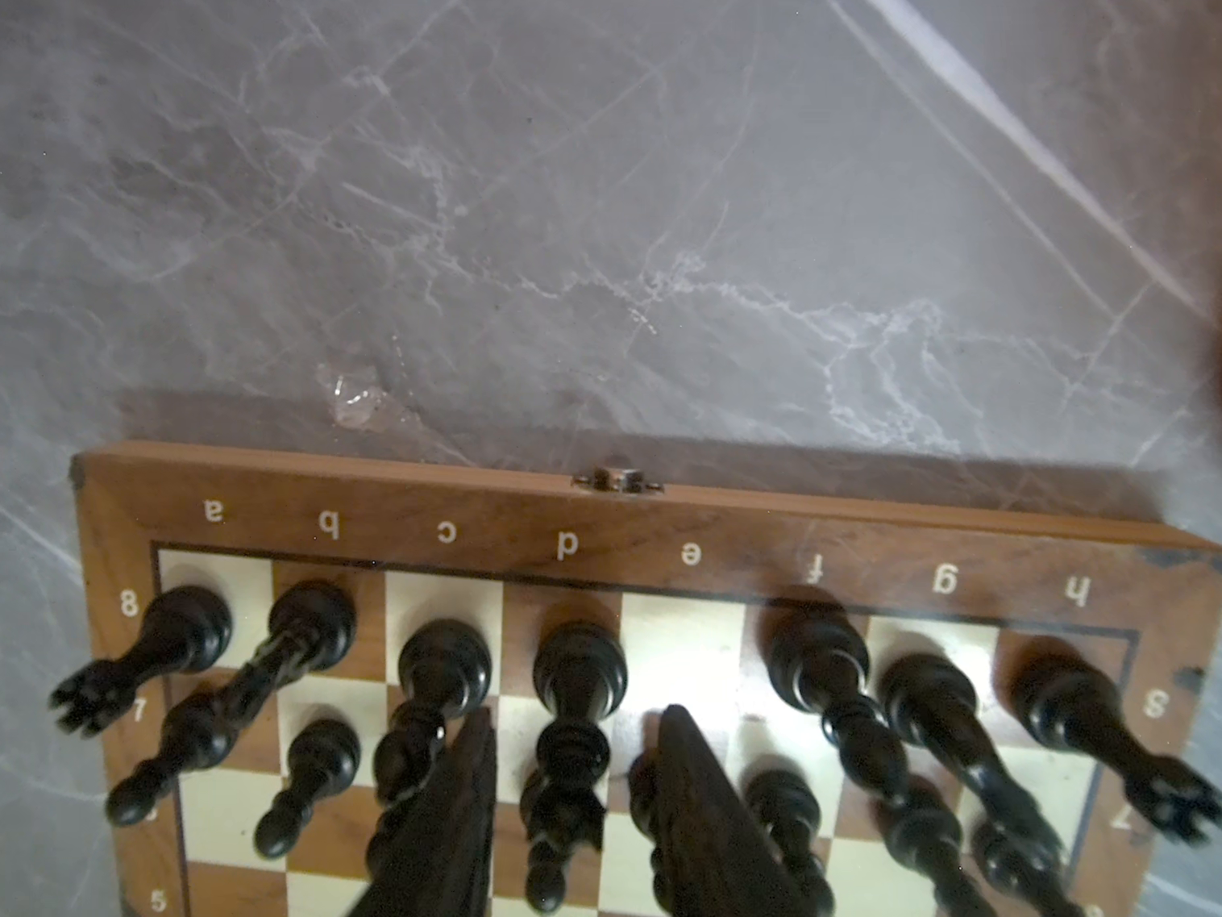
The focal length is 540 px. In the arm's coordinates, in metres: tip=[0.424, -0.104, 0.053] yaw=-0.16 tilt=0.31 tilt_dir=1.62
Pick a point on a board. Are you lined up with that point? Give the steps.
Board: pixel (514, 553)
Where the gripper would land: (579, 700)
Gap right in the picture ~ -0.015 m
Gap up in the picture ~ 0.023 m
Picture right, in the arm's axes = (cos(yaw), sin(yaw)) = (cos(-0.16), sin(-0.16)) = (0.987, -0.159)
Picture up, in the arm's axes = (-sin(yaw), cos(yaw)) = (0.159, 0.987)
Move = gap right * picture right + gap up * picture up = -0.015 * (0.987, -0.159) + 0.023 * (0.159, 0.987) = (-0.011, 0.025) m
Target = tip + move = (0.424, -0.104) + (-0.011, 0.025) = (0.413, -0.079) m
Distance to move = sqrt((-0.011)**2 + 0.025**2) = 0.027 m
Lined up (within 0.02 m)? 0.027 >= 0.02, so no
